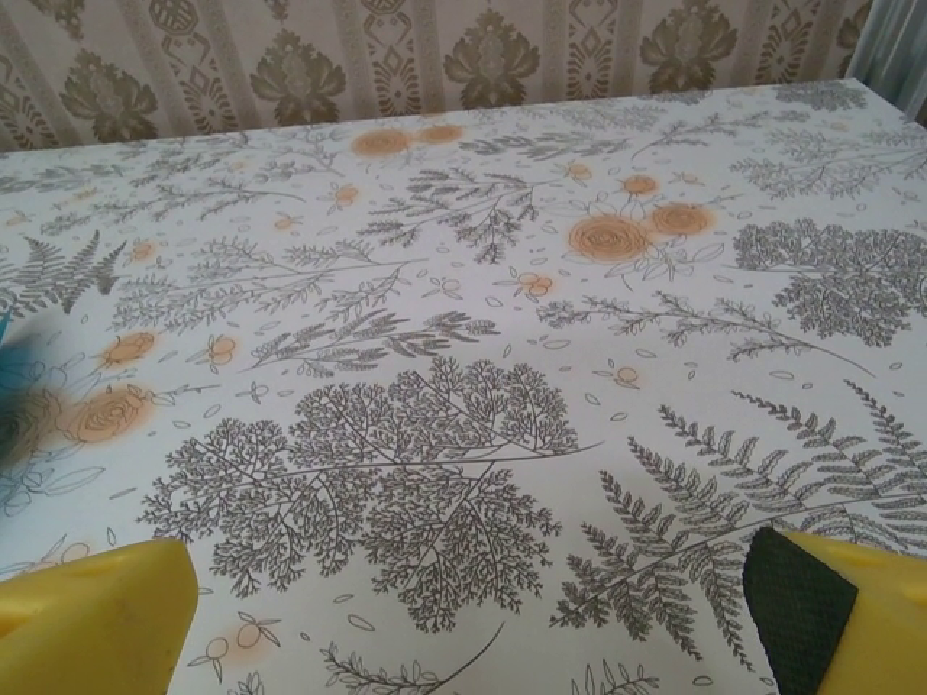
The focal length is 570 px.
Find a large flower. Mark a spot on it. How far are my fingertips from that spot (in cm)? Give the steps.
Where the fingertips would meet: at (474, 562), depth ≈ 9.3 cm
Large flower: at (603, 238), depth ≈ 28.9 cm
Forward = object depth − fingertip depth = 28.9 − 9.3 = 19.6 cm
Right of the fingertips ≈ 6.8 cm
Down from the fingertips ≈ -9.1 cm
Straight-line distance = √(forward² + right² + down²) = √(19.6² + 6.8² + (-9.1)²) = 22.7 cm
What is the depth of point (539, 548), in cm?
17.8
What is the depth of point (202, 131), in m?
0.423
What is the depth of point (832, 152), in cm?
33.0
